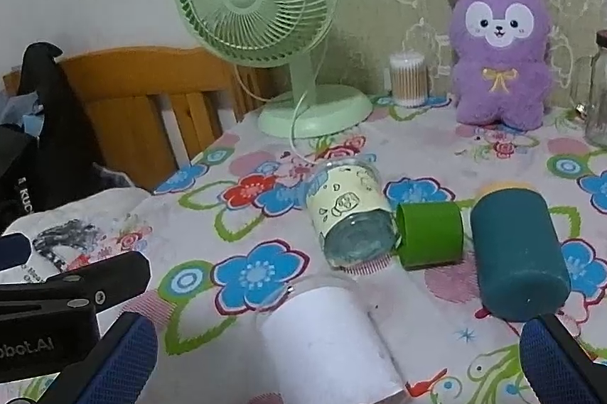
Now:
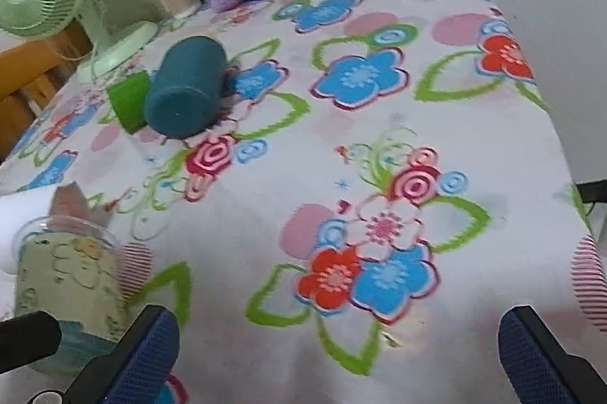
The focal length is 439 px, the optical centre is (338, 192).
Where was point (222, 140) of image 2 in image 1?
hidden
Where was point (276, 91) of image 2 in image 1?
out of view
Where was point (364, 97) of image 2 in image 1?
out of view
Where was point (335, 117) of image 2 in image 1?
out of view
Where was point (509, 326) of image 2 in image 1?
on the gripper
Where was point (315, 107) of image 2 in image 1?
out of view
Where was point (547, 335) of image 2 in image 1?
on the gripper
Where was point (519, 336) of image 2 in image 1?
on the gripper
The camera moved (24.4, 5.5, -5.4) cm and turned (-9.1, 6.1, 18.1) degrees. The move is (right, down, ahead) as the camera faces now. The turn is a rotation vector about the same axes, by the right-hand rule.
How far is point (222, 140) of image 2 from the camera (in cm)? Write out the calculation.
In image 1: hidden, so can't triangulate
Depth ≈ 34.3 cm
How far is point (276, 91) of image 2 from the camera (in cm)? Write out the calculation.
In image 1: out of view, so can't triangulate
Depth ≈ 36.9 cm
